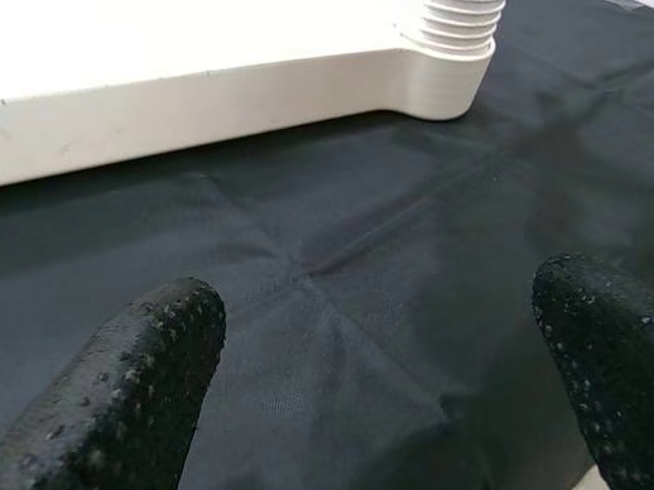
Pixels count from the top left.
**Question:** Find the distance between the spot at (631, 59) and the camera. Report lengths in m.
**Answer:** Approximately 0.354m.

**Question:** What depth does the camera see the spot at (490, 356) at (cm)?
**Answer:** The depth is 16.5cm.

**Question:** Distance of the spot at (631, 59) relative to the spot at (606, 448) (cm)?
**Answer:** The distance is about 36.3cm.

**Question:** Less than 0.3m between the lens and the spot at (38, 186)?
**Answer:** Yes.

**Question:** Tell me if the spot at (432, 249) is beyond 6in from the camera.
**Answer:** Yes.

